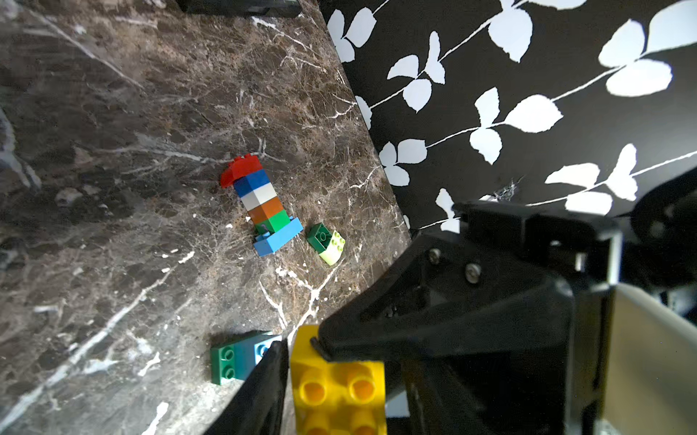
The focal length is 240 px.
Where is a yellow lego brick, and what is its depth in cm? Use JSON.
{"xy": [337, 390], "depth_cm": 8.2}
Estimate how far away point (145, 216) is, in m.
0.241
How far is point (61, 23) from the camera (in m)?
0.229
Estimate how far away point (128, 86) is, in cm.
25.8
